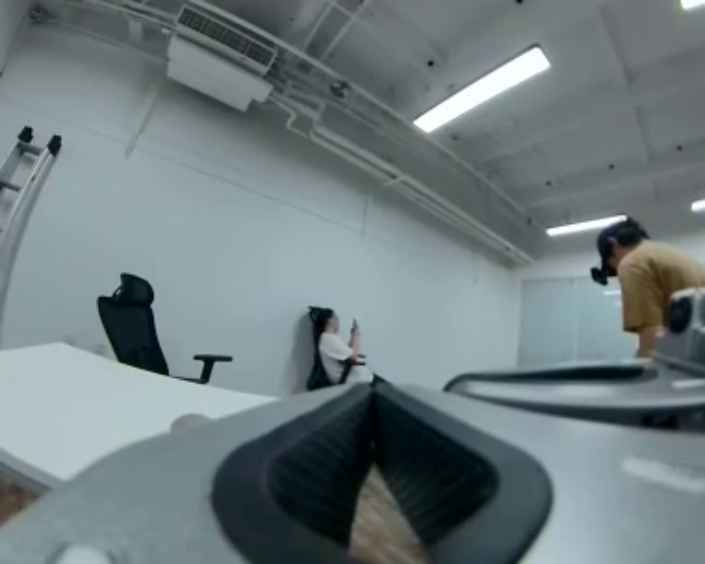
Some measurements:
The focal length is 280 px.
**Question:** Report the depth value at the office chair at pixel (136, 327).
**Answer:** 4.3 feet.

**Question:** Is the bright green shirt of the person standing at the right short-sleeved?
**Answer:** The shirt is tan, not green.

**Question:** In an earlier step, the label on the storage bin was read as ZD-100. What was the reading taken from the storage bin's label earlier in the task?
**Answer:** The storage bin's label was read as ZD-100.

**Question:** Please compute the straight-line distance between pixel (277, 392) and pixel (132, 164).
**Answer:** 7.8 feet.

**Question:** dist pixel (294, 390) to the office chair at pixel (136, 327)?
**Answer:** 5.3 feet.

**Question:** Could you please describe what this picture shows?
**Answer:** The picture shows a white-walled room viewed past a grey and black gripper, with a white table, a ladder, a seated person holding up a phone, and another person standing at the right.

